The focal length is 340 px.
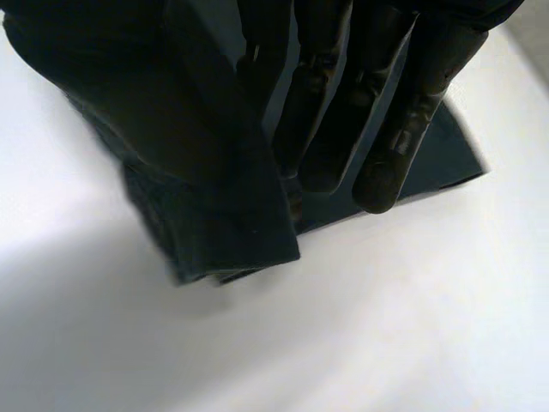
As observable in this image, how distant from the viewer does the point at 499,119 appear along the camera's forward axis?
478 mm

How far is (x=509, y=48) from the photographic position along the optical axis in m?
0.58

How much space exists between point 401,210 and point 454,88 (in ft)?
0.74

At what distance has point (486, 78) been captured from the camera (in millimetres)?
502

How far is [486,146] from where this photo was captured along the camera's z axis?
1.459ft

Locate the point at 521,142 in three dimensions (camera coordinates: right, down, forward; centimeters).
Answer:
(36.1, -8.7, 48.3)

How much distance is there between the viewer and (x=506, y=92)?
0.51 metres

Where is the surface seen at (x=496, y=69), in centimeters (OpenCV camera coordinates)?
(35.4, -21.1, 52.7)

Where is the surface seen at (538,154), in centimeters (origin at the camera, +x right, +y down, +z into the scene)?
(39.0, -7.1, 48.9)

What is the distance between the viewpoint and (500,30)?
0.59m

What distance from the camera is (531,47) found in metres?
0.60

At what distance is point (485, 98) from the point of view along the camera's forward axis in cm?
47.9

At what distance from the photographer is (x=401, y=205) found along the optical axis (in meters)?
0.34
